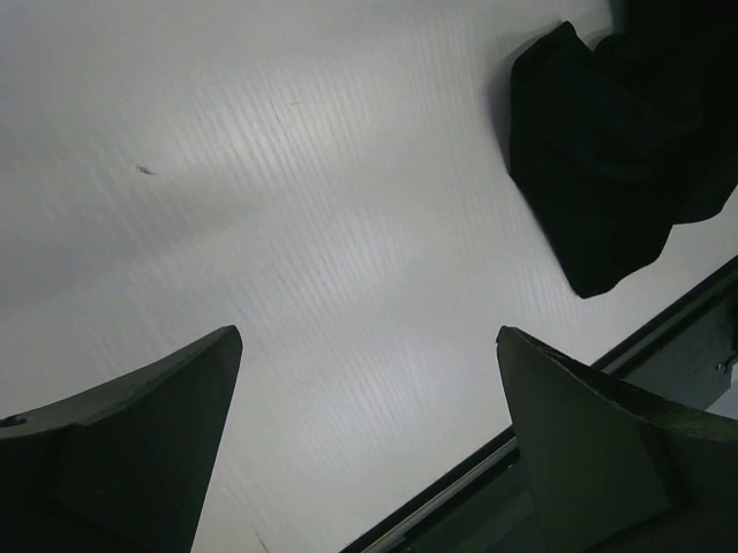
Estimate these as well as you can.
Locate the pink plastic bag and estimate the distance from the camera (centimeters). I can't see the pink plastic bag here.
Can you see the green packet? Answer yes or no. no
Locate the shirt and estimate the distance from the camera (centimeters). (x=611, y=150), 28.4 cm
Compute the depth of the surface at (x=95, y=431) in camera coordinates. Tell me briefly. From the lens, the surface at (x=95, y=431) is about 7.3 cm away.
